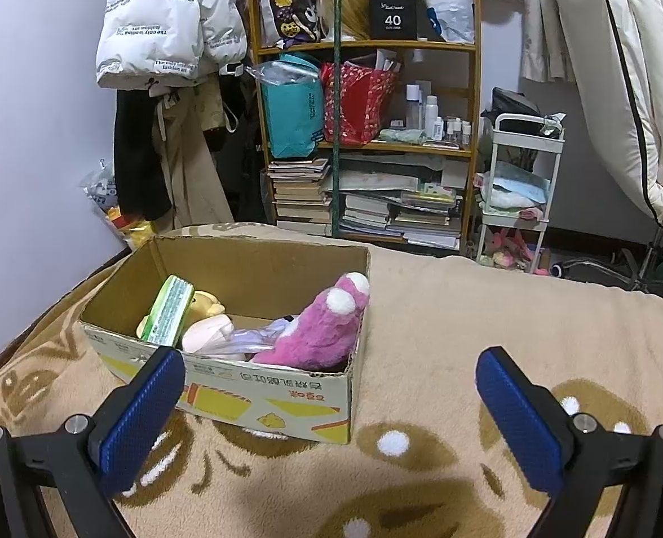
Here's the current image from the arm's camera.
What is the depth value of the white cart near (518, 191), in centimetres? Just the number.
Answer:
84.6
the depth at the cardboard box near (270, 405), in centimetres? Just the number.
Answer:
24.8
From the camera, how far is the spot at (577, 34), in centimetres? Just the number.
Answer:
60.5
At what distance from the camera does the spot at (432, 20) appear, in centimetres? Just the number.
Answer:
78.2
